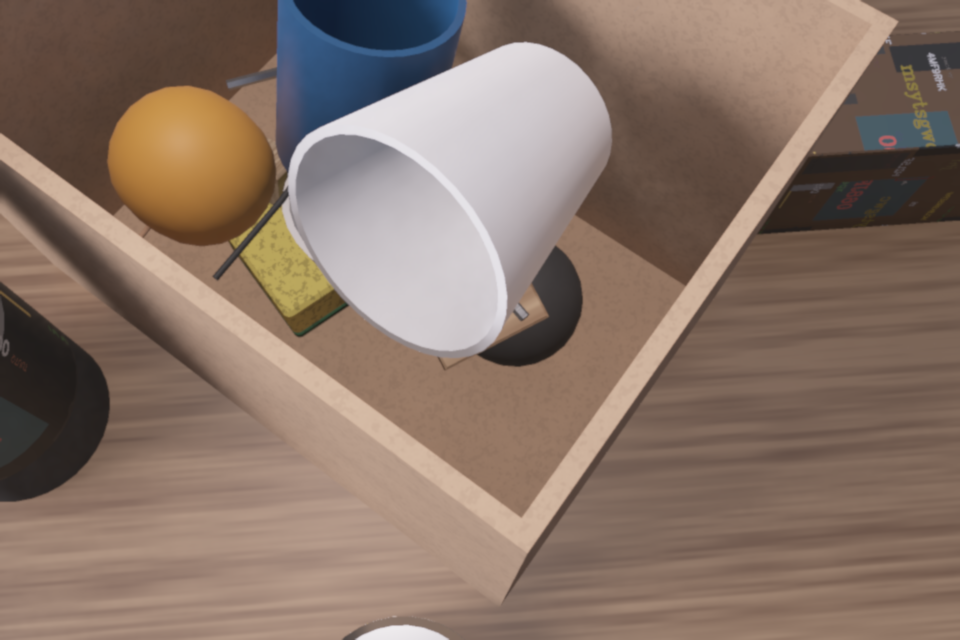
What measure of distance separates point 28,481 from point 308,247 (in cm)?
21.7

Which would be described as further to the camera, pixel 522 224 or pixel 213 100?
pixel 213 100

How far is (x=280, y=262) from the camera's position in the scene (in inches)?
17.52

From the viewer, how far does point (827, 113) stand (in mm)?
262

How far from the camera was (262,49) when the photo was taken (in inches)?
20.34

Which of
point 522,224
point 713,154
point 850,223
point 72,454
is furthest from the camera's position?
point 850,223

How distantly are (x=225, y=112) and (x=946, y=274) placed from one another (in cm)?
38.7

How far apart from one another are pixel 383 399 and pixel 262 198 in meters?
0.121

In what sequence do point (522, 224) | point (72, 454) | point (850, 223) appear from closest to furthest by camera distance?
point (522, 224) → point (72, 454) → point (850, 223)

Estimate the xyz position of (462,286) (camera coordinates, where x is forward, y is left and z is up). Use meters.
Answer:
(0.310, 0.006, 0.012)

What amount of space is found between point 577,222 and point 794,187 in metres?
0.115

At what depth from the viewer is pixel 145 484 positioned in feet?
1.440

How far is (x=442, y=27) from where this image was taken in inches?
13.67

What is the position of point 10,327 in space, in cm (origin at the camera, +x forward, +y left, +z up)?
(35.6, 18.9, -0.3)

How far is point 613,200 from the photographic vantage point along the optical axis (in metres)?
0.455

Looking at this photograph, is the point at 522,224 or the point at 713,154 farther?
the point at 713,154

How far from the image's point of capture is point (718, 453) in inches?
17.63

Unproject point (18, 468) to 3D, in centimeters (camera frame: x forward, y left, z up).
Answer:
(39.8, 20.8, -6.7)

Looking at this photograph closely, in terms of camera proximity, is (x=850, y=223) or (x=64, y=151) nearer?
(x=64, y=151)

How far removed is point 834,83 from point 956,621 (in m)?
0.290

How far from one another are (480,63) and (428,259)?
0.234 feet

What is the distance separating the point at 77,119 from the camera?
425 mm

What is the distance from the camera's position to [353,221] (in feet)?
1.007
